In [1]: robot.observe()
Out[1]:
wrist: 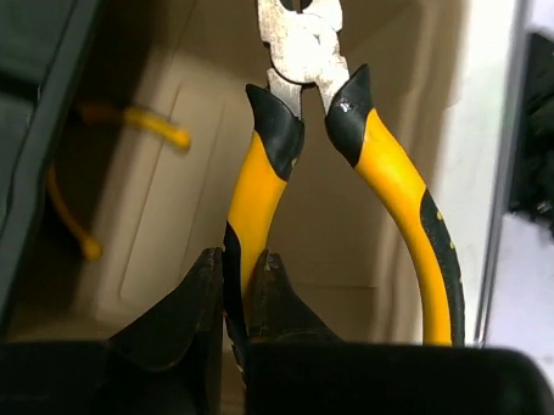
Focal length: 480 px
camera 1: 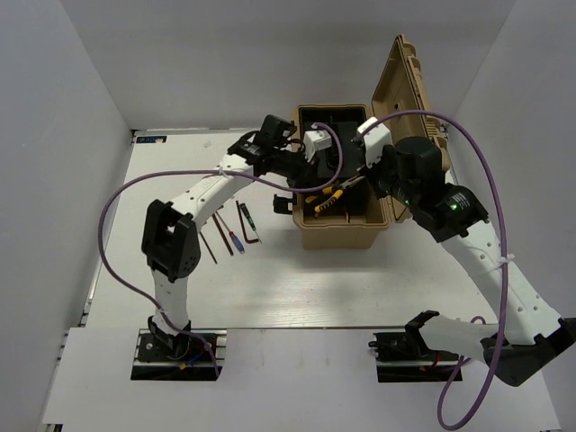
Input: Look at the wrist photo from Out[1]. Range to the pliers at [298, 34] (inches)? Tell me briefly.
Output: I'd say 5.1 in.
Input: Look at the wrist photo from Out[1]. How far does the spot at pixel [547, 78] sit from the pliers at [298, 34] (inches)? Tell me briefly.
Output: About 18.1 in, straight-line.
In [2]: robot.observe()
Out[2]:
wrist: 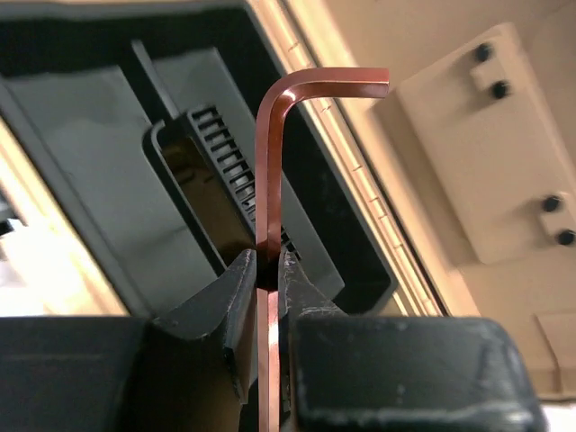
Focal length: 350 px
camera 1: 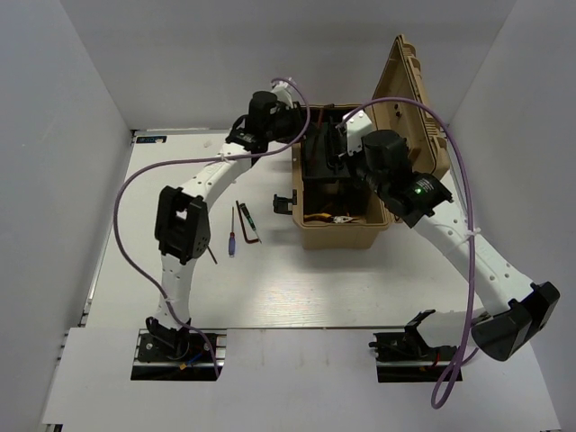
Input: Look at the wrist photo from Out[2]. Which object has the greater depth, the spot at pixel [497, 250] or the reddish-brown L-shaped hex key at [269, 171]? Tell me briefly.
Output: The spot at pixel [497, 250], it's more distant.
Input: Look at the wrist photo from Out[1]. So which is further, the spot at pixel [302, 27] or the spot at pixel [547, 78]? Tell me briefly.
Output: Farther: the spot at pixel [547, 78]
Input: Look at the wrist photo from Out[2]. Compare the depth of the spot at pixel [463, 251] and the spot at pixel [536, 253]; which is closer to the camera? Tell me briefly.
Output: That's the spot at pixel [536, 253].
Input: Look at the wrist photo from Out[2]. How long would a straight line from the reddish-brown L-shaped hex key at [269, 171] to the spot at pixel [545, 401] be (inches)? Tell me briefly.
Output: About 13.5 in.
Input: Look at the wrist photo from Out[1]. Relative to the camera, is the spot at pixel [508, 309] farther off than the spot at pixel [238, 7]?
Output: Yes.
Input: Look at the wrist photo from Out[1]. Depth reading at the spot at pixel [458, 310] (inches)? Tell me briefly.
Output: Estimated at 5.5 in.
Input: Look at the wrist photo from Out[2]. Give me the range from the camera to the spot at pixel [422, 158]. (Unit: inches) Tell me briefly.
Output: The depth is 12.1 in.
